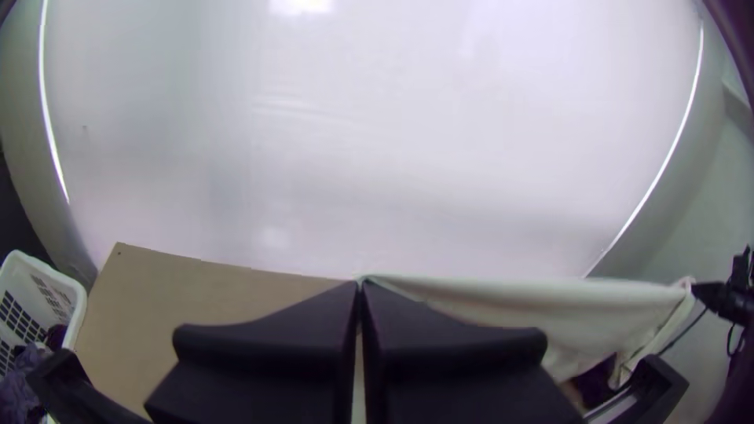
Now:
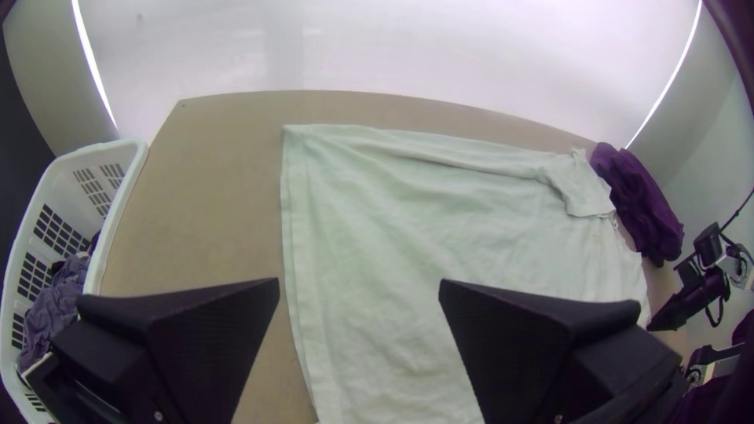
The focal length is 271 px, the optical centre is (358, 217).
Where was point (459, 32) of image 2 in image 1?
[414, 195]
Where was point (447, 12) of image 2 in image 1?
[401, 173]
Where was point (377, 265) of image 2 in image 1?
out of view
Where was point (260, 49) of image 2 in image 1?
[196, 197]
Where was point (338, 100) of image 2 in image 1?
[265, 286]
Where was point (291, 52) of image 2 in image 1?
[228, 206]
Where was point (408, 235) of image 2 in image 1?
out of view
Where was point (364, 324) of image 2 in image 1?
out of view
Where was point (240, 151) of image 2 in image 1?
[163, 342]
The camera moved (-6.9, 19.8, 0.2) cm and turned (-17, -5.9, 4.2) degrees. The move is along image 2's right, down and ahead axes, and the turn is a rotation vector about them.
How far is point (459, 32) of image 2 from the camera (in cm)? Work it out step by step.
In image 1: (414, 195)
Lens distortion: too large to triangulate
Depth ≈ 44.3 cm
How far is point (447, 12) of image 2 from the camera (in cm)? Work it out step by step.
In image 1: (401, 173)
Lens distortion: too large to triangulate
Depth ≈ 40.7 cm
